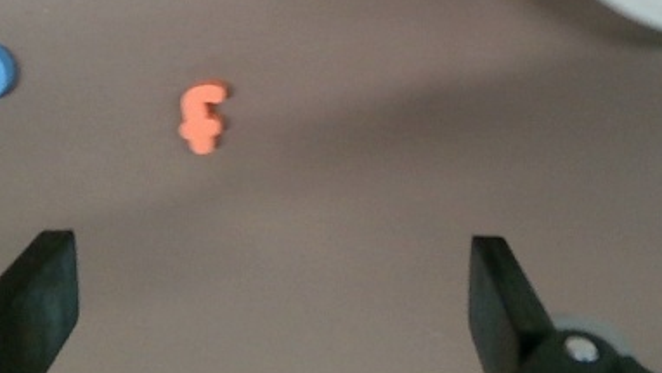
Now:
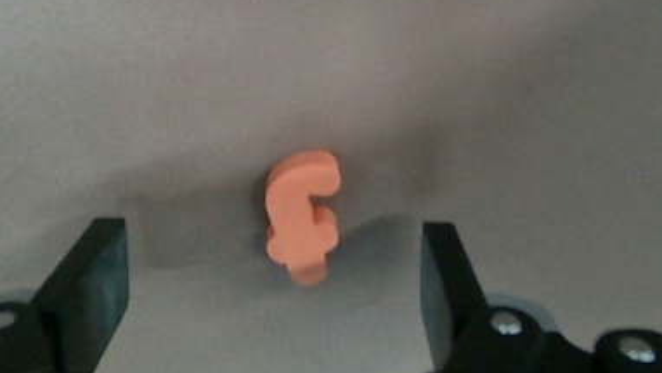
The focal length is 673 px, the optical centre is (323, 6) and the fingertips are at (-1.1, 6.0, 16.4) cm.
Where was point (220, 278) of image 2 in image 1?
[153, 143]
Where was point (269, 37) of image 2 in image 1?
[195, 13]
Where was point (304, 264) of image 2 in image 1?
[199, 141]
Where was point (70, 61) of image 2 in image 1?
[88, 13]
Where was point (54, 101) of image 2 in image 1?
[76, 34]
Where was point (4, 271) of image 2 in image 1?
[35, 127]
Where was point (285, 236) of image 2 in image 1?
[189, 124]
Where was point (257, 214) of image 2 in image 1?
[177, 110]
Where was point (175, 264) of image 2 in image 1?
[130, 133]
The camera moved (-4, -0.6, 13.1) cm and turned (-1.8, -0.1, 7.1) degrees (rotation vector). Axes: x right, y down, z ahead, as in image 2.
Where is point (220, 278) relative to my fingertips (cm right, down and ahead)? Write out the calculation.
In image 1: (153, 143)
Lens distortion: small
With the camera's turn undone = (153, 143) rotated by (1.8, 0.1, -7.1) degrees = (172, 141)
Shift in y = 141 - 278 = -137 px
Pixels from centre = 141 - 6 = 135 px
Depth = (focal length * move down - pixels from centre * move ahead) / shift = (673 * (-0.6) - 135 * 13.1) / (-137) = (-403.8 - 1768.5) / (-137) = -2172.3 / (-137) = 15.9 cm
Right of the camera = (x - centre x) * depth / focal length = (220 - 323) * 15.9 / 673 = -2.4 cm
Down from the camera = (y - centre y) * depth / focal length = (278 - 6) * 15.9 / 673 = 6.4 cm
Offset = (right, down, depth) - fingertips = (-2.4, 6.4, 15.9) - (-1.1, 6.0, 16.4) = (-1.3, 0.4, -0.5) cm
Between the fingers? yes
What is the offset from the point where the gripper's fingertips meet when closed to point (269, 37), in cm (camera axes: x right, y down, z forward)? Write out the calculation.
In image 1: (195, 13)
Lens distortion: small
With the camera's turn undone = (195, 13) rotated by (1.8, 0.1, -7.1) degrees = (197, 8)
Shift in x = 197 - 269 = -72 px
Pixels from centre = 197 - 323 = -126 px
Depth = (focal length * move right - pixels from centre * move ahead) / shift = (673 * (-4) - (-126) * 13.1) / (-72) = (-2692 - (-1650.6)) / (-72) = -1041.4 / (-72) = 14.5 cm
Right of the camera = (x - centre x) * depth / focal length = (269 - 323) * 14.5 / 673 = -1.2 cm
Down from the camera = (y - centre y) * depth / focal length = (37 - 6) * 14.5 / 673 = 0.7 cm
Offset = (right, down, depth) - fingertips = (-1.2, 0.7, 14.5) - (-1.1, 6.0, 16.4) = (-0.1, -5.3, -1.9) cm
Between the fingers? no
